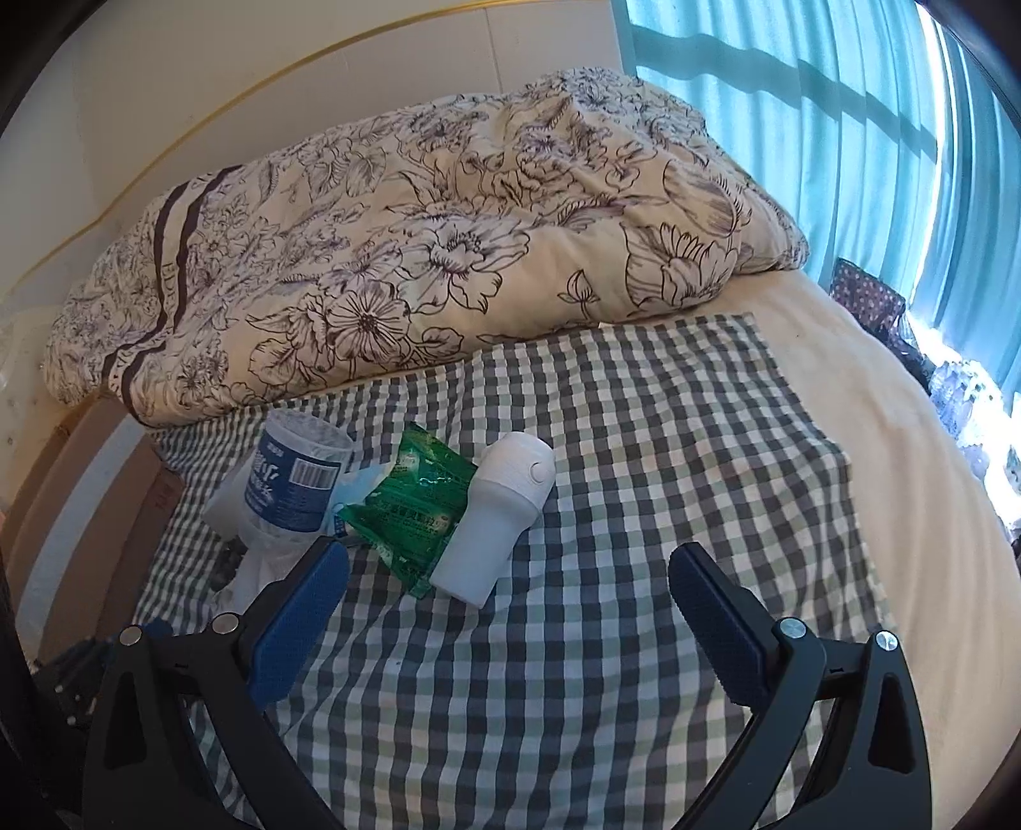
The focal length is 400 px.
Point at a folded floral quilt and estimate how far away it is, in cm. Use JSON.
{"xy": [415, 256], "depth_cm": 35.2}
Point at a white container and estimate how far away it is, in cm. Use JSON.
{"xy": [498, 511], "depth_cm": 20.3}
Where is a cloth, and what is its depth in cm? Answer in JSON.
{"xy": [639, 447], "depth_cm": 24.5}
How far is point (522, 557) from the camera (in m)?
0.214
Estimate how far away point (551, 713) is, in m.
0.150
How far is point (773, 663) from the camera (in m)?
0.056
